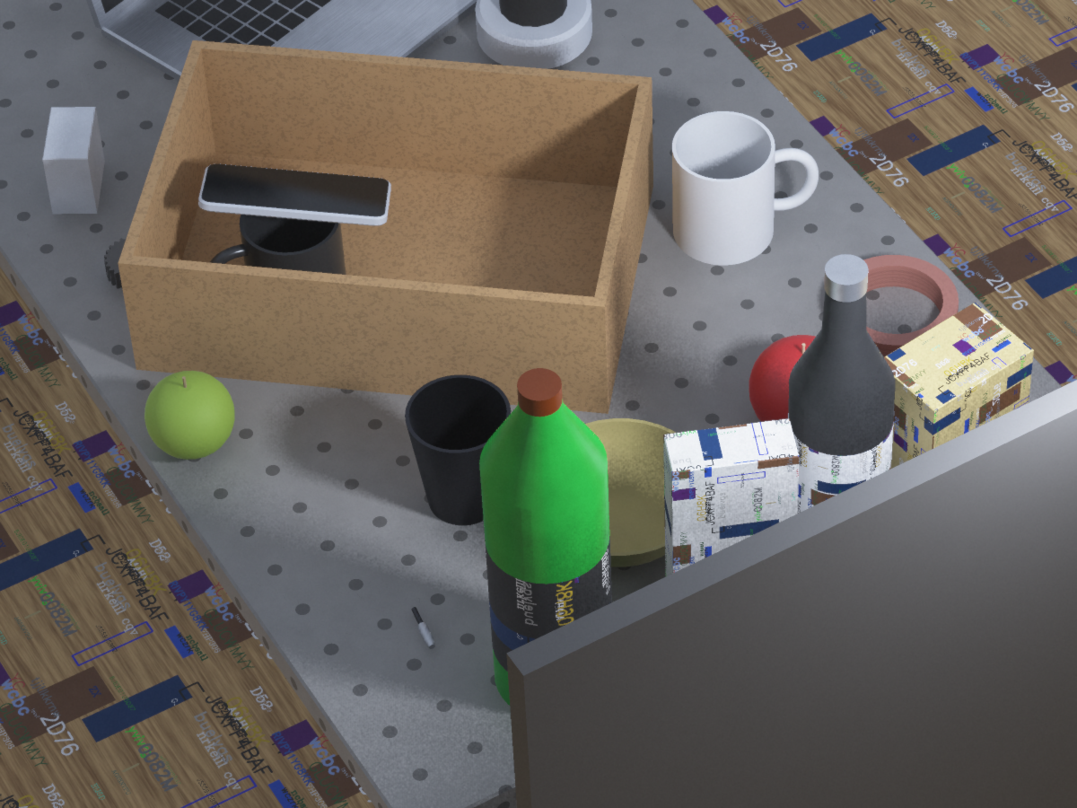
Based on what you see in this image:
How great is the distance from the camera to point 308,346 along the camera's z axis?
2.815m

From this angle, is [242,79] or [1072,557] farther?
[242,79]

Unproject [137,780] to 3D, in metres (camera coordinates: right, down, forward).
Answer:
(-0.380, 0.357, 3.412)

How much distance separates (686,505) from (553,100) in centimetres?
49.3

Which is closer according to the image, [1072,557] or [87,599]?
[1072,557]

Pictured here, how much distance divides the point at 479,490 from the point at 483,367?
5.10 inches

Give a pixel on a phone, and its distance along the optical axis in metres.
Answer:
(295, 195), 2.851 metres

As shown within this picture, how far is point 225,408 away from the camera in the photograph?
2.771m

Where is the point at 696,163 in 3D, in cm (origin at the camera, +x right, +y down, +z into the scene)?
(12.9, -19.6, 294.0)

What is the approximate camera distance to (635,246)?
2.901 m

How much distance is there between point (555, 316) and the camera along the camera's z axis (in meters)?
2.745

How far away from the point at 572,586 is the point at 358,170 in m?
0.622

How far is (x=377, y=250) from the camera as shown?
2.945 m

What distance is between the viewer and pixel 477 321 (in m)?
2.764

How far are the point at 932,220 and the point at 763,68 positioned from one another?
30.4 centimetres

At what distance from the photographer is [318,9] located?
3.136 metres

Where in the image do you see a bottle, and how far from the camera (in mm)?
[543,520], 2450 mm

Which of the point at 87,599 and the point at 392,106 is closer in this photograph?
the point at 392,106

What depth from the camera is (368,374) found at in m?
2.828
